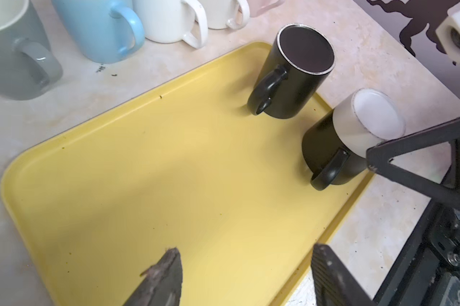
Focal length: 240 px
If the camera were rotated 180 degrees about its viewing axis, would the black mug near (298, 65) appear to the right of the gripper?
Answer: no
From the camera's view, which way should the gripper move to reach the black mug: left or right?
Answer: right
